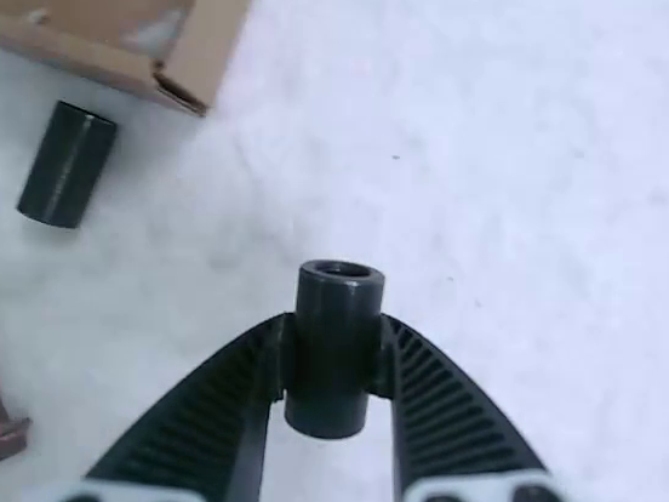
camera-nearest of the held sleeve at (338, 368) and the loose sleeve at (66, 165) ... the held sleeve
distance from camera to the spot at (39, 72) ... 6.6 in
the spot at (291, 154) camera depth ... 6.4 in
